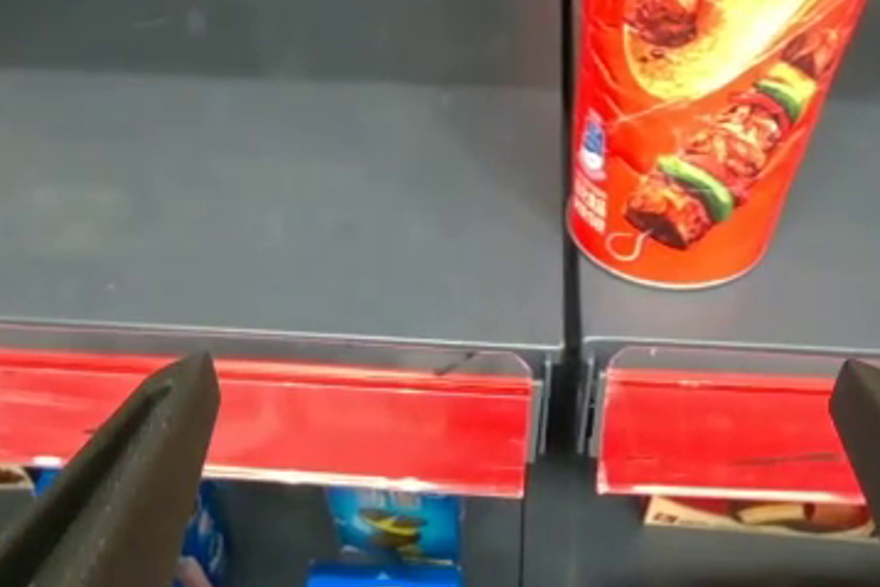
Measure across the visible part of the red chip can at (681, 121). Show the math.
Actual size ≈ 6.2 cm
Edges: (576, 115), (812, 129)
Size in pixels = sqrt((812 - 576)^2 + (129 - 115)^2) = 236 px
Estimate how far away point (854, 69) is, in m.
0.308
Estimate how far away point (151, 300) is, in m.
0.250
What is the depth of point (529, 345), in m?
0.234
